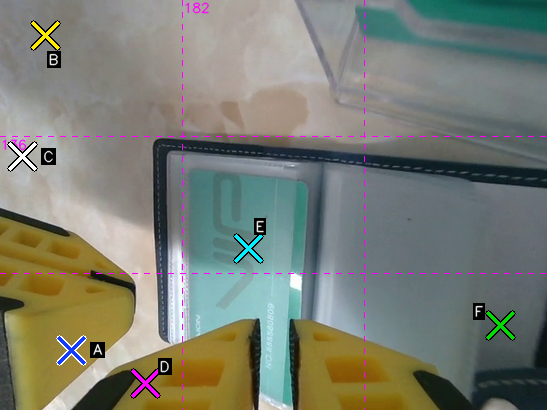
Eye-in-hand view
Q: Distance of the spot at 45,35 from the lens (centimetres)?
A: 19.5
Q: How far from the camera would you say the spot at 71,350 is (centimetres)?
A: 9.8
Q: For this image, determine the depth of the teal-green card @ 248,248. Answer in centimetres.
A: 12.8
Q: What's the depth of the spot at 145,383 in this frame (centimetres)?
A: 6.1
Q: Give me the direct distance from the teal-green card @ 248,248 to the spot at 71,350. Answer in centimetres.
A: 6.4
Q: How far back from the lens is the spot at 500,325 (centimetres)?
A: 10.0
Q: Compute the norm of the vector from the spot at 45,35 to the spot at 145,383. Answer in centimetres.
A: 21.9
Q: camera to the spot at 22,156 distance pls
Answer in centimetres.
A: 23.0
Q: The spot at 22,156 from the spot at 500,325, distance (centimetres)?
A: 28.4
